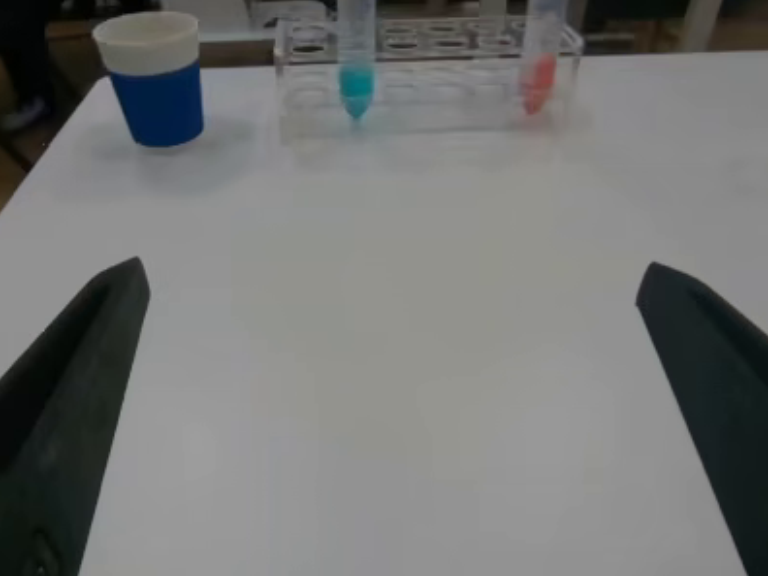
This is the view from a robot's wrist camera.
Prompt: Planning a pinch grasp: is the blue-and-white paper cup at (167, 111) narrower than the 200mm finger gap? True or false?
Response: True.

